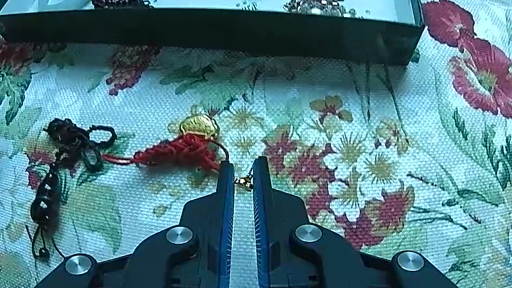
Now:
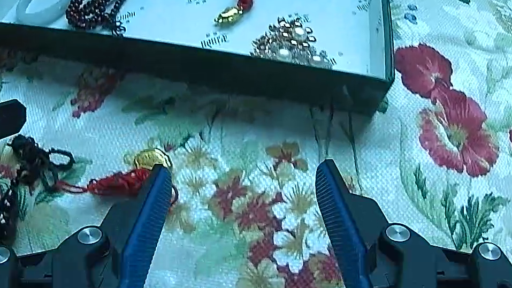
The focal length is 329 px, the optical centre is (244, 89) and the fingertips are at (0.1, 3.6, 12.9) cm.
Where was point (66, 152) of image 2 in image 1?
[107, 127]
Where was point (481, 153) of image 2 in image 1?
out of view
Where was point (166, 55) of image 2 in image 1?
[203, 23]
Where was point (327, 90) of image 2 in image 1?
[362, 43]
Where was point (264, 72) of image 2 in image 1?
[301, 28]
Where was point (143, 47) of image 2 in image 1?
[180, 16]
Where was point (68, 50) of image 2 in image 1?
[97, 34]
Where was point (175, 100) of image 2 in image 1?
[213, 67]
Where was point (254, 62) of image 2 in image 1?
[292, 20]
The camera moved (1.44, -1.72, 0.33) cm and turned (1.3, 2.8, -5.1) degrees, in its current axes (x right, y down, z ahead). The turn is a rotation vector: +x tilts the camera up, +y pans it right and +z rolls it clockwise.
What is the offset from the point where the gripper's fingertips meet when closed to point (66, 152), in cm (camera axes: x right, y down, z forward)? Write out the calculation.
Match in image 1: (107, 127)
Lens distortion: too large to triangulate
Depth by eye ≈ 16.3 cm
Right of the camera ≈ -10.0 cm
Down from the camera ≈ 3.5 cm
From the fingertips = (right, down, depth) − fingertips = (-10.0, 3.5, 16.3) − (0.1, 3.6, 12.9) = (-10.1, -0.1, 3.4) cm
Would the fingertips close on that exact spot? no
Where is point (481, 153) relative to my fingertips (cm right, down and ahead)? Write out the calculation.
Match in image 1: out of view, so can't triangulate
Depth by eye ≈ 16.3 cm
Right of the camera ≈ 14.8 cm
Down from the camera ≈ 4.0 cm
From the fingertips = (right, down, depth) − fingertips = (14.8, 4.0, 16.3) − (0.1, 3.6, 12.9) = (14.7, 0.4, 3.4) cm
Would the fingertips close on that exact spot? no
